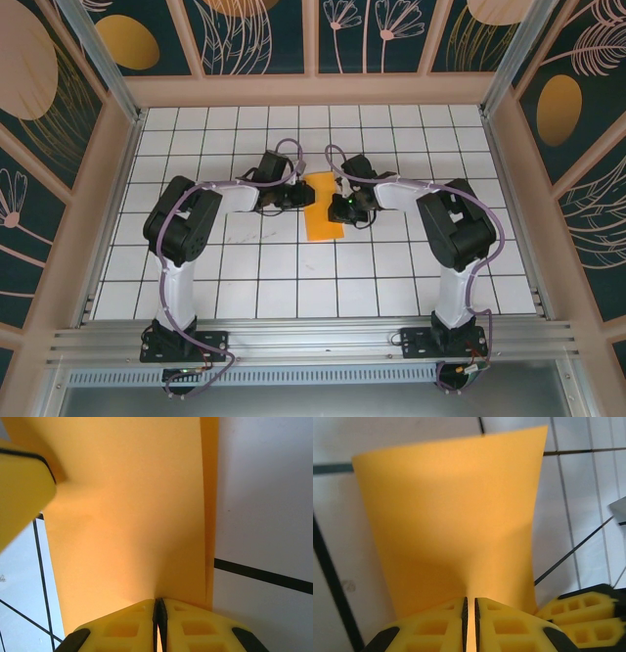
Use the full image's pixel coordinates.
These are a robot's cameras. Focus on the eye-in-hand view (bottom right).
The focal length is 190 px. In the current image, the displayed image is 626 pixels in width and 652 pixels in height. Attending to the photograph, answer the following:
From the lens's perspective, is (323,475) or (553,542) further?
(553,542)

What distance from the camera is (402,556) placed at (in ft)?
0.254

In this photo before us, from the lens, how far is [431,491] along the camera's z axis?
3.18 inches

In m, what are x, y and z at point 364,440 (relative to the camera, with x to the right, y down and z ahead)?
(-0.043, -0.039, 0.079)

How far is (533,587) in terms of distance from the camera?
151 mm

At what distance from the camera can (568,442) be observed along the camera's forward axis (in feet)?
0.664

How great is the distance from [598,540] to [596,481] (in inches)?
3.08

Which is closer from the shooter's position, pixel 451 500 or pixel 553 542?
pixel 451 500

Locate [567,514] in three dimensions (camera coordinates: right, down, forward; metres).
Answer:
(0.101, -0.021, 0.196)

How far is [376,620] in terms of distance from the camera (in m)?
0.080

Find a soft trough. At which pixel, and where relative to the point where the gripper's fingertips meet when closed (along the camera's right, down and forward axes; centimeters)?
(455, 515), offset (-0.8, -4.4, -0.5)

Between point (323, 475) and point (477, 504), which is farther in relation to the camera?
point (477, 504)

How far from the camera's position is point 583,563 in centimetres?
21.9

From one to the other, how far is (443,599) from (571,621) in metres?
0.097

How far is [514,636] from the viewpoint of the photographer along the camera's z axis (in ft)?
0.196

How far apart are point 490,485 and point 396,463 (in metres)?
0.050

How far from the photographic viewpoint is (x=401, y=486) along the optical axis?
0.244ft

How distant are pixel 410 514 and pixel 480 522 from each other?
37 millimetres
